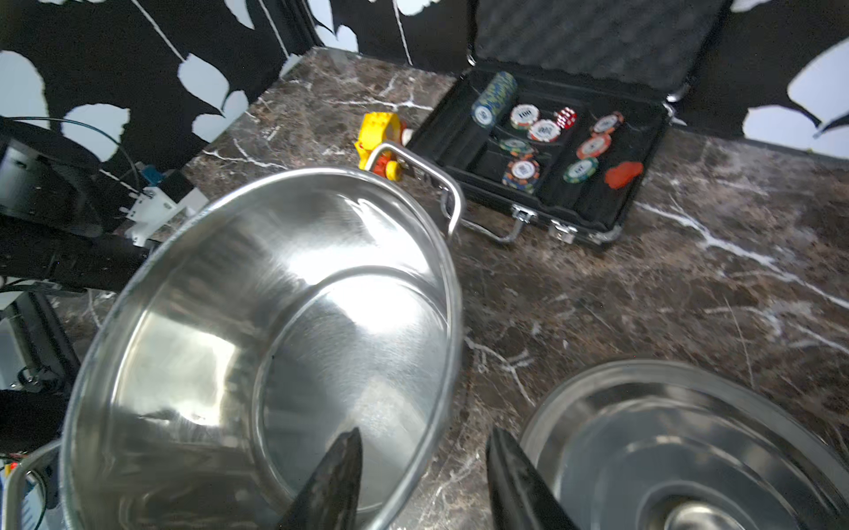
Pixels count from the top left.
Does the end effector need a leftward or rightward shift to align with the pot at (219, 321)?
left
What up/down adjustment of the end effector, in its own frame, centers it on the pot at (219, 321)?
down 8.8 centimetres
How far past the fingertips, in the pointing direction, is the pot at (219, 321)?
roughly 18.4 centimetres
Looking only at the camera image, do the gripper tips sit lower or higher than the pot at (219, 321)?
lower
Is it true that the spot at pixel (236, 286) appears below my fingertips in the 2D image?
no
